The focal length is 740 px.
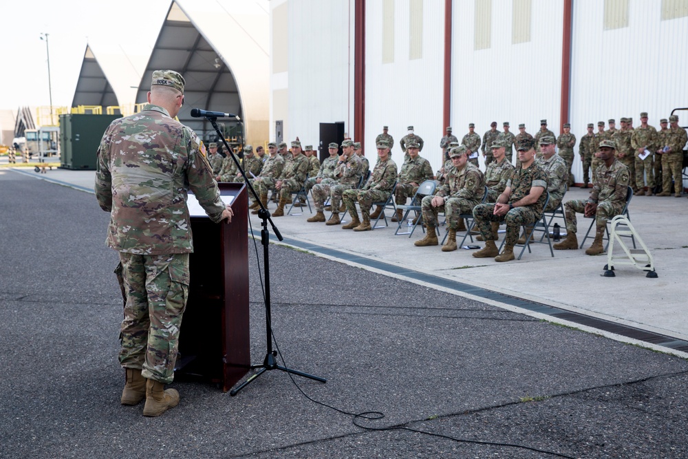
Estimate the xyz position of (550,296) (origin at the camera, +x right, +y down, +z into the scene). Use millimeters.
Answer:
(2010, 651, 7199)

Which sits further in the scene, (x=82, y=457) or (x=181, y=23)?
(x=181, y=23)

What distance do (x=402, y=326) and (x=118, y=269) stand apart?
101 inches

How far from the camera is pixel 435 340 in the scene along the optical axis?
18.4ft

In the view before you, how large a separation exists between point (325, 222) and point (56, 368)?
368 inches

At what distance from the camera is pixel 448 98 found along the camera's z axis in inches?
1009

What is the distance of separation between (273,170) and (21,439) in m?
13.2

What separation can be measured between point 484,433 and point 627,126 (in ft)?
55.7

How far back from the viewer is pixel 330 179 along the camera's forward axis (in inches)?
608

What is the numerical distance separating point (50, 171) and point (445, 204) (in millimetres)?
33078

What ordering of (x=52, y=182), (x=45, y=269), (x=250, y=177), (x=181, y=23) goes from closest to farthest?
(x=45, y=269)
(x=250, y=177)
(x=52, y=182)
(x=181, y=23)

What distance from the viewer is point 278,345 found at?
551cm

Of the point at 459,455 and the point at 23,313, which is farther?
the point at 23,313

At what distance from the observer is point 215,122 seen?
429 cm

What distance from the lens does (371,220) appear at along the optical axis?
14.4 metres

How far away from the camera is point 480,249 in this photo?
10289 mm

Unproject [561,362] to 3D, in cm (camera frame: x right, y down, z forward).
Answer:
(149, 91, 504)

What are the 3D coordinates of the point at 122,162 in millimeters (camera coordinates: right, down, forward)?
(-1188, -358, 3963)

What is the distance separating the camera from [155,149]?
3.93 metres

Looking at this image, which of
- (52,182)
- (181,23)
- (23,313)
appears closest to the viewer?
(23,313)

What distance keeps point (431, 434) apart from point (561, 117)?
62.6ft

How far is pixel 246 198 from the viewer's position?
4590 mm

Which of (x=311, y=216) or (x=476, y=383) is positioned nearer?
(x=476, y=383)
